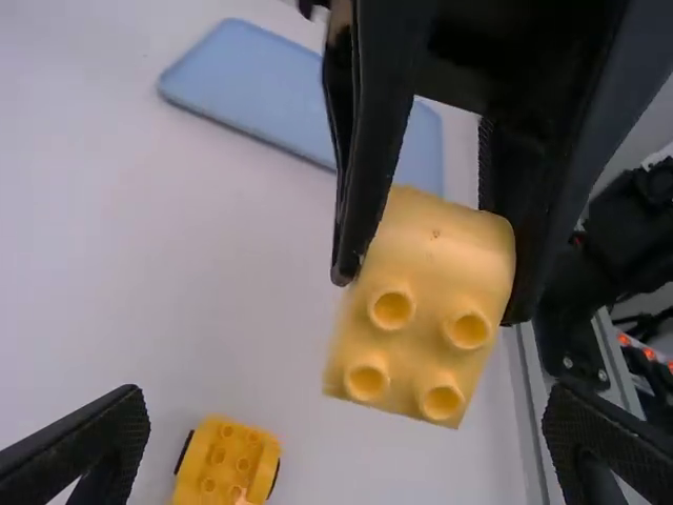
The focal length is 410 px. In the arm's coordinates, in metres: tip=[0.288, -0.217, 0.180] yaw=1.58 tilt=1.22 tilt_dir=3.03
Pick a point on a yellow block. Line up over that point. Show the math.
Yellow block: at (426, 305)
Going straight down, the gripper lands at: (347, 405)
Gap right in the image ≈ 0.006 m
Gap up in the image ≈ 0.008 m
Image right, in the arm's axes = (cos(yaw), sin(yaw)) = (cos(1.58), sin(1.58)) = (-0.009, 1.000)
Image up, in the arm's axes = (-sin(yaw), cos(yaw)) = (-1.000, -0.009)
Move = gap right × image right + gap up × image up = 0.006 × (-0.009, 1.000) + 0.008 × (-1.000, -0.009) = (-0.008, 0.006) m
New position = tip + move = (0.288, -0.217) + (-0.008, 0.006) = (0.280, -0.211) m
Distance to move = √((-0.008)² + 0.006²) = 0.010 m
Lined up before the move (within 0.02 m)? 0.010 < 0.02, so yes
